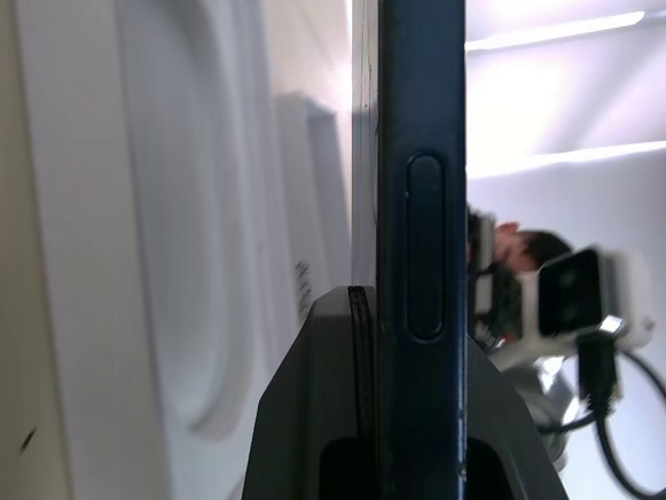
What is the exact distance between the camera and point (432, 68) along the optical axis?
5.6cm

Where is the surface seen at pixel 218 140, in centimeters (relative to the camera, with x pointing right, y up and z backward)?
(-4.7, 4.5, -18.7)

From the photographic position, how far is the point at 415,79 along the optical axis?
5.6cm

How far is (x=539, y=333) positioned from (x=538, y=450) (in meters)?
0.19

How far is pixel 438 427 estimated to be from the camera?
5.4 cm

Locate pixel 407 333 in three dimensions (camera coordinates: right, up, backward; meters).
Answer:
(0.009, -0.010, -0.055)

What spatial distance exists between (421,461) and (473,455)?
1.1cm

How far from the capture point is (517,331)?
0.24m

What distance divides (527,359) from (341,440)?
0.21 m

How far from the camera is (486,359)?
71mm

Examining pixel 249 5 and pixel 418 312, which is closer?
pixel 418 312

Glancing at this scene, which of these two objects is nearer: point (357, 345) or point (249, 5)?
point (357, 345)

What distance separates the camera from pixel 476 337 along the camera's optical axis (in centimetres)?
24.9

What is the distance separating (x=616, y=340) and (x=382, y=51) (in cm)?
20.8

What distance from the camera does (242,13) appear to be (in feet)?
0.70

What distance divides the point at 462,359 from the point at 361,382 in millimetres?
16

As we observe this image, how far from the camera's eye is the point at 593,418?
224mm

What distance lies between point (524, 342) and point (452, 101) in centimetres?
21.8

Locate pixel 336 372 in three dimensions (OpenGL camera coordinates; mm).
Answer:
(0, -18, -65)

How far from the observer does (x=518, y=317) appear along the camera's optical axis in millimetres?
237

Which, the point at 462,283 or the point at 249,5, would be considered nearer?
the point at 462,283
